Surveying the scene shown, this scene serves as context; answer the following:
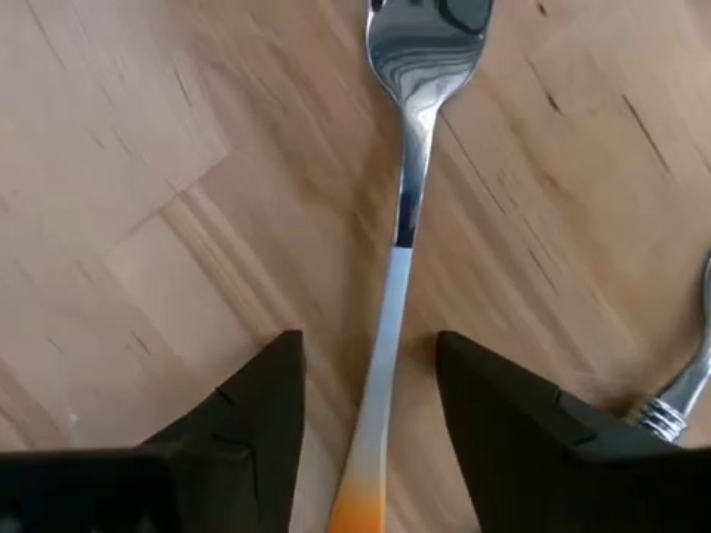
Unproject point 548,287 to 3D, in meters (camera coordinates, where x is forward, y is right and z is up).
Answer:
(0.102, 0.041, -0.005)

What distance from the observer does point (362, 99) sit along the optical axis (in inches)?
3.74

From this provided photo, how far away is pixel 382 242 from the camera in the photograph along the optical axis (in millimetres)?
100

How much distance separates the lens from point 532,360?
0.344 feet

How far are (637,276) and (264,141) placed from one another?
0.08 m

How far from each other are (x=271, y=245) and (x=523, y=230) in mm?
52

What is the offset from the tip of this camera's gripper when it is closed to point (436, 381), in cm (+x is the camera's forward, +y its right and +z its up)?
(-0.4, 1.1, -0.7)

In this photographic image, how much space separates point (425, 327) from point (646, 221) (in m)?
0.05

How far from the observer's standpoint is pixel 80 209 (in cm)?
9.6

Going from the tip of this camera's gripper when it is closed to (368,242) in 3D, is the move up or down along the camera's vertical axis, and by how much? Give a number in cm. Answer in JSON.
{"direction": "up", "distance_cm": 2.3}

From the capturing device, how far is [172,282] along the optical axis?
9.9 centimetres

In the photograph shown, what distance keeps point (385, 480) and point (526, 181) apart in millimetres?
72

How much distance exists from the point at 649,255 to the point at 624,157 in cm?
2.1

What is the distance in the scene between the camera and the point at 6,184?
95 mm

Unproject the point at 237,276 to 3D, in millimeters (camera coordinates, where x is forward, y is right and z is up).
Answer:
(99, -25, -2)

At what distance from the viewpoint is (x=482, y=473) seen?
8.2cm

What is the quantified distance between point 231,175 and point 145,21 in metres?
0.03

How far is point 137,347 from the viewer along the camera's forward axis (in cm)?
10.1

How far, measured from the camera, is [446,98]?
9.5 cm

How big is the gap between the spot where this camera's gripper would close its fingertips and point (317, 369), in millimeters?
16

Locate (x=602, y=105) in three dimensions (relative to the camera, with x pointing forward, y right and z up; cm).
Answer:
(9.7, 4.9, 3.2)

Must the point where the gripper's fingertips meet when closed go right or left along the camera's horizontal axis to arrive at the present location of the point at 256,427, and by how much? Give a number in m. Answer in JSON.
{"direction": "left", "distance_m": 0.019}
